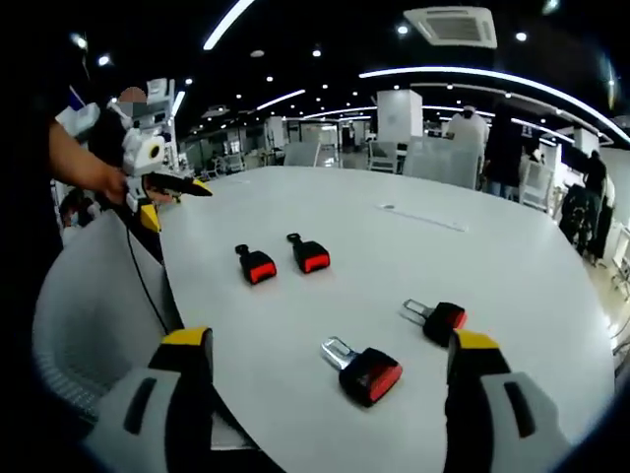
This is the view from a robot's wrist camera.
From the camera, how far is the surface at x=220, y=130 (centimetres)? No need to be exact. 545cm.
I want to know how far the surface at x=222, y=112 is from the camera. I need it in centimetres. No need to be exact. 509cm.
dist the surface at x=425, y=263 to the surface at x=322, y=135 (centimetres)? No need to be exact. 645cm.
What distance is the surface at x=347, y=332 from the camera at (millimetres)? 234mm.
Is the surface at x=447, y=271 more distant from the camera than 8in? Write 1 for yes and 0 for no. 1
